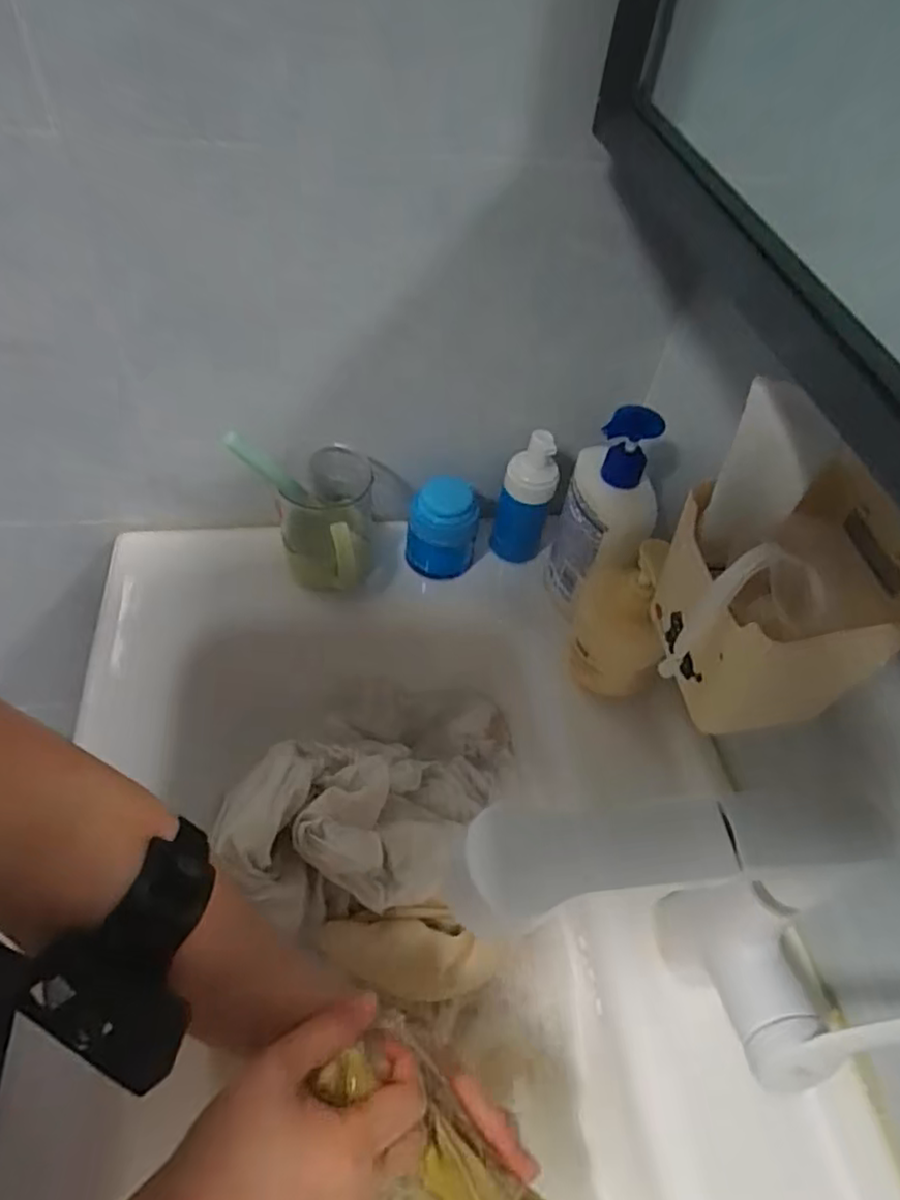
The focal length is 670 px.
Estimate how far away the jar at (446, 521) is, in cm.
64.4
